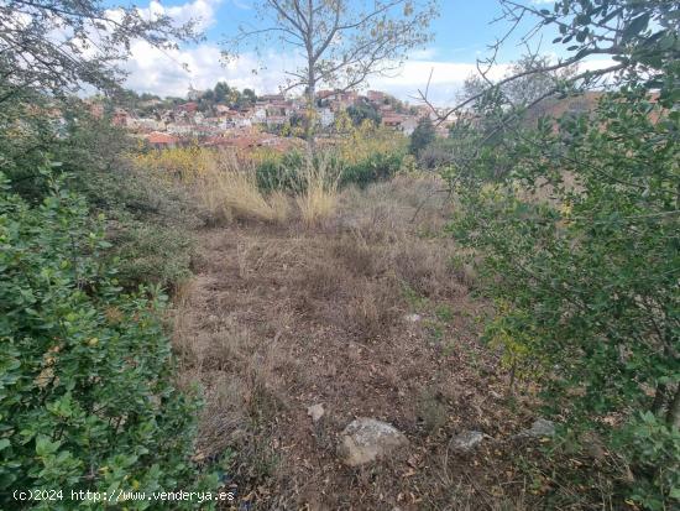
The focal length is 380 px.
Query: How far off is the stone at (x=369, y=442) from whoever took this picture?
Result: 1.82 meters or so.
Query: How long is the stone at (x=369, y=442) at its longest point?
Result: I'd say 0.32 meters.
